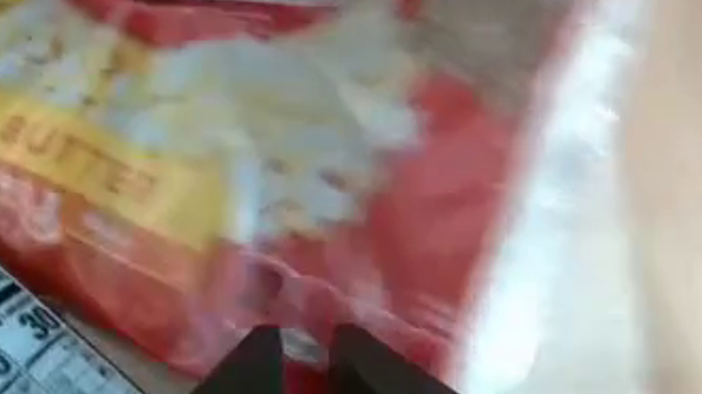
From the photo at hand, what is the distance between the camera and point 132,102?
11.9cm

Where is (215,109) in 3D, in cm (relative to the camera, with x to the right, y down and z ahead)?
(-2.4, -1.6, 12.1)

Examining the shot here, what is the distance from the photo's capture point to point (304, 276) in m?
0.12

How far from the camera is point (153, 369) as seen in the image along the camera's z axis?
109 mm

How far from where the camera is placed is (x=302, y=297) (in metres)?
0.11

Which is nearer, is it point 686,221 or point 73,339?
point 73,339

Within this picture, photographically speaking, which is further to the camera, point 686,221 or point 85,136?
point 686,221

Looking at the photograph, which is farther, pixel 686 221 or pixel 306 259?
pixel 686 221

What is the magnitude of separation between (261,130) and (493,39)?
0.05 meters

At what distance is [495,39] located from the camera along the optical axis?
0.459 feet

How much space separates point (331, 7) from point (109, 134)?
0.159 feet

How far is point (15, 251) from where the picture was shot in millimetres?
107

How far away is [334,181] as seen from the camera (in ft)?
0.40

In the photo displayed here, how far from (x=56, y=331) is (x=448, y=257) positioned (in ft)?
0.22

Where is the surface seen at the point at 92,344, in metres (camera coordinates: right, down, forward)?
(-0.042, 0.024, 0.107)

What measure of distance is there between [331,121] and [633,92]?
7.6 cm

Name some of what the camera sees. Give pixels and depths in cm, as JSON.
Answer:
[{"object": "bag", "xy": [196, 132], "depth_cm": 11.8}]

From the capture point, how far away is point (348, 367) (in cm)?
9.1
